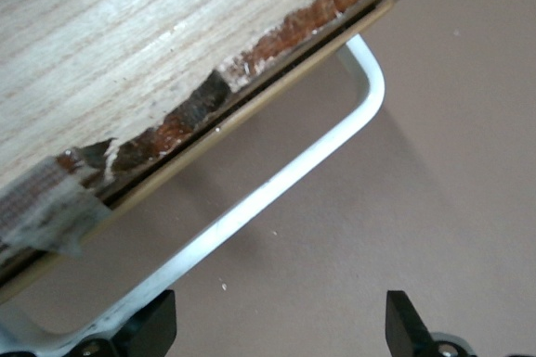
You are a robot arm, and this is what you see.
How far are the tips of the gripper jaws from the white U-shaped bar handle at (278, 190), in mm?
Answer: 67 mm.
